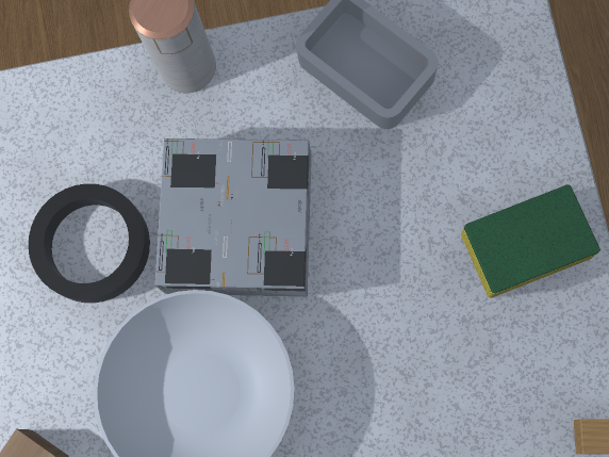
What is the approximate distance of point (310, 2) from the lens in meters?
1.736

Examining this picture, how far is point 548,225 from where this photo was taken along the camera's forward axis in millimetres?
847

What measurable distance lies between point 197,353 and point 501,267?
0.271m

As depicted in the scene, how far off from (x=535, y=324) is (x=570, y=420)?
85mm

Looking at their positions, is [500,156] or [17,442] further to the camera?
[500,156]

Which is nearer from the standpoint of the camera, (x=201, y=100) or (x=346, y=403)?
(x=346, y=403)

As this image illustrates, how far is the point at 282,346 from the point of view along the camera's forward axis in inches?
32.73

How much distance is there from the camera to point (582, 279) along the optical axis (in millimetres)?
869

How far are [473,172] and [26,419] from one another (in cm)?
45.0

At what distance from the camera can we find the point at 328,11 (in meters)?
0.900

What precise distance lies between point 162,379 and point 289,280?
145mm

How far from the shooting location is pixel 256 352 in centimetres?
85.8

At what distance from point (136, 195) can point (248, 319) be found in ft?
0.528

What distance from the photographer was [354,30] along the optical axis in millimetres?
927

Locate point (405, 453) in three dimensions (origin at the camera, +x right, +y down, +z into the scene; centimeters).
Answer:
(8.5, 19.0, 84.6)

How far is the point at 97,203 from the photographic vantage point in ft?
2.963

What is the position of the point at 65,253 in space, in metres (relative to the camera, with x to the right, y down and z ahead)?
(-0.216, 0.022, 0.900)

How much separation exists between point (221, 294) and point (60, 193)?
17.7 cm

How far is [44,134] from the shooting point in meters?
0.925

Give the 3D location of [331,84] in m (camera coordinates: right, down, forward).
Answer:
(0.024, -0.130, 0.902)
